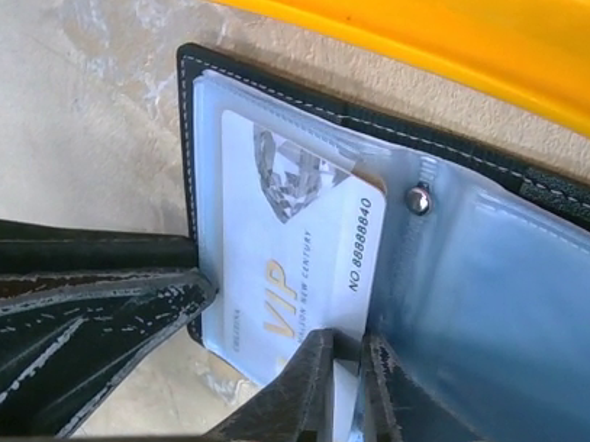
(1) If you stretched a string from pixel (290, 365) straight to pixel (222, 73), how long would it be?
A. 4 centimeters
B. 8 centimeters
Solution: B
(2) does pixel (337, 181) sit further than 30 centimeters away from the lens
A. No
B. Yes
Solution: A
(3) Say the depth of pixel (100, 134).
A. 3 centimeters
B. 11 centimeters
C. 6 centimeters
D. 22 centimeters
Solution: D
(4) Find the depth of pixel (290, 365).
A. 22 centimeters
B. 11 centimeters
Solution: B
